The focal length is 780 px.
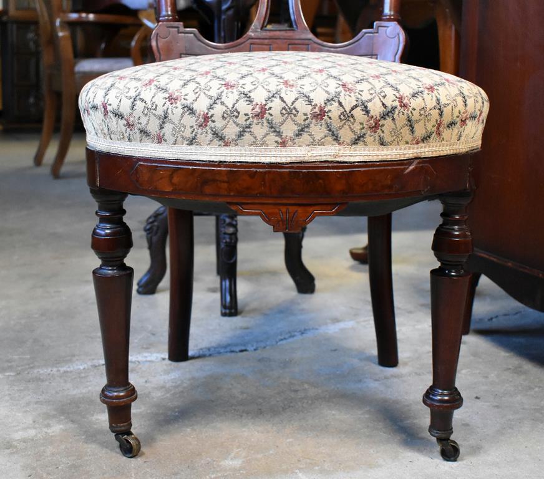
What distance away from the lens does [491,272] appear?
1.39 meters

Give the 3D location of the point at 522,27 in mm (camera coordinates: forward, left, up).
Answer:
(1246, -398, 336)

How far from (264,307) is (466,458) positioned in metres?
0.73

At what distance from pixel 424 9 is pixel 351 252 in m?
0.63

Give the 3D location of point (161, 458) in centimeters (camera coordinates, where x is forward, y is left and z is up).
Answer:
(99, 14, -28)

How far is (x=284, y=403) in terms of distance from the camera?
1163 millimetres

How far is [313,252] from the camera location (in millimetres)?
2164

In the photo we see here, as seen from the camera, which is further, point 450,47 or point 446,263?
point 450,47

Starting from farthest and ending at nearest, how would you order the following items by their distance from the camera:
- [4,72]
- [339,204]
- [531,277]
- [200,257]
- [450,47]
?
1. [4,72]
2. [200,257]
3. [450,47]
4. [531,277]
5. [339,204]

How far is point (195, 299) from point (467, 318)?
1.92ft

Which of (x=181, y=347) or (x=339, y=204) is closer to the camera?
(x=339, y=204)

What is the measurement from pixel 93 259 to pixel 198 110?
4.24 feet

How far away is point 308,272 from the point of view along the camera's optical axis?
1.76 meters

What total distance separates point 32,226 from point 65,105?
132cm

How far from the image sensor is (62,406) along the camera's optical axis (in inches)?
44.9

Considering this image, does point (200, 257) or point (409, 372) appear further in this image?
point (200, 257)

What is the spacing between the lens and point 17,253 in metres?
2.08

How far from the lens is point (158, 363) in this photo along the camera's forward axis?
52.0 inches

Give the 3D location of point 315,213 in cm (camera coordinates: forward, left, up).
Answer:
(85, -5, 3)

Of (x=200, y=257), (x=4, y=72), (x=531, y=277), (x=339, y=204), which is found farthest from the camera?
(x=4, y=72)

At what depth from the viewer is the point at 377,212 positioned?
940mm

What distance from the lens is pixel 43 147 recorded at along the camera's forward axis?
3.95 metres

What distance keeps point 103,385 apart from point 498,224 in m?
0.71
